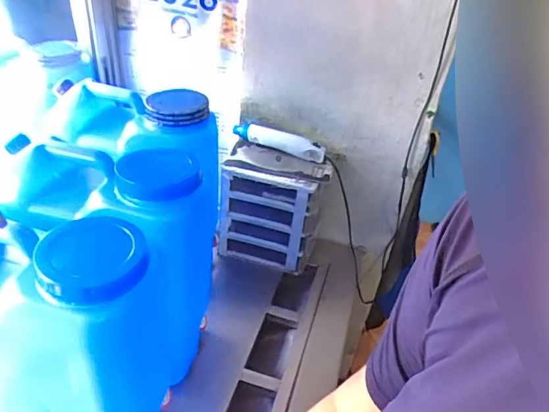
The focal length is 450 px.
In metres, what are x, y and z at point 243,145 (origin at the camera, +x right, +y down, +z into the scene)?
(-0.072, -0.141, 1.053)

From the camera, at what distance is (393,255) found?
46.36 inches

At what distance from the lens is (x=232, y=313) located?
113.9cm

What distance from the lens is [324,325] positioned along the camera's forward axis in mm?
1051

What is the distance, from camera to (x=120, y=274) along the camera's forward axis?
49.5 centimetres

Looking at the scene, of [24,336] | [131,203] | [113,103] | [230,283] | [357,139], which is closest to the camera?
[24,336]

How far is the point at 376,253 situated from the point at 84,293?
2.704 feet

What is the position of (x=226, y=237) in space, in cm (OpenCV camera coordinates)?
(-11.6, 7.6, 108.7)

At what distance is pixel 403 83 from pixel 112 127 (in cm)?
61.1

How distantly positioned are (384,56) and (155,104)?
451 mm

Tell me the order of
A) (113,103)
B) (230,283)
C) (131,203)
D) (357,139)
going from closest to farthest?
1. (131,203)
2. (113,103)
3. (357,139)
4. (230,283)

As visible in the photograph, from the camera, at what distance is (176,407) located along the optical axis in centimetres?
85.5

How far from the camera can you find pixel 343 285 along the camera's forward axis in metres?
1.119

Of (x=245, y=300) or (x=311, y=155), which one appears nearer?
(x=311, y=155)

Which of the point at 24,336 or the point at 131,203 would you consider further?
the point at 131,203

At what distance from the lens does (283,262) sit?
1.080 metres

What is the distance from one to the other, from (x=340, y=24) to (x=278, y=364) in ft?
2.350

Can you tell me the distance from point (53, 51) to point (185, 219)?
684 mm

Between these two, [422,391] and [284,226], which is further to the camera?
[284,226]

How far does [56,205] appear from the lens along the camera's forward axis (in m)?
0.679

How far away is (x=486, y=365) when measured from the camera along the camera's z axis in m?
0.220

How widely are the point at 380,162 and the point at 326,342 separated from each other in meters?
0.432

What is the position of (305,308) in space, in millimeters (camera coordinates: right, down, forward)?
(69, 231, 1027)
